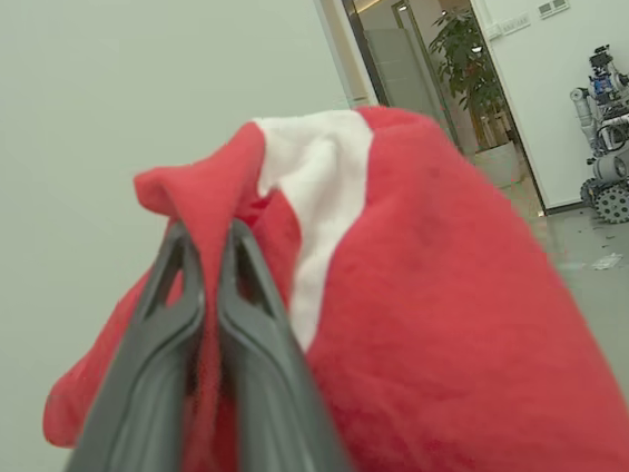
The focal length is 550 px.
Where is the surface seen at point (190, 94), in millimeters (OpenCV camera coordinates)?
(-191, -224, 831)

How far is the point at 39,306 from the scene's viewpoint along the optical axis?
1.900ft

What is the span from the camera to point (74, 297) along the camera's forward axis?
0.61m

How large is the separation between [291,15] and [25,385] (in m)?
0.82

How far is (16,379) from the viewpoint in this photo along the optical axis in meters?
0.54

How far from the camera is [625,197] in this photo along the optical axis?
3678 mm

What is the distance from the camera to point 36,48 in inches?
25.11

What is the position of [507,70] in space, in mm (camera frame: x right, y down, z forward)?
(1350, -1190, 4211)

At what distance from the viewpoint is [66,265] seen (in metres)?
0.61

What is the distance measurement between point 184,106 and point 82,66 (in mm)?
173

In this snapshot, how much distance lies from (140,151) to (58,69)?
157 mm

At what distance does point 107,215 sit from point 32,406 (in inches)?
9.85

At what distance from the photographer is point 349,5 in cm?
452.4

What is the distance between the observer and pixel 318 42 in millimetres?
1103

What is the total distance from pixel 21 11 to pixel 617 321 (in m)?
2.36

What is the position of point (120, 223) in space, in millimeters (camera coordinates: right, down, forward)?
(-253, -16, 688)

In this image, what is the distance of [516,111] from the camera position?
168.92 inches
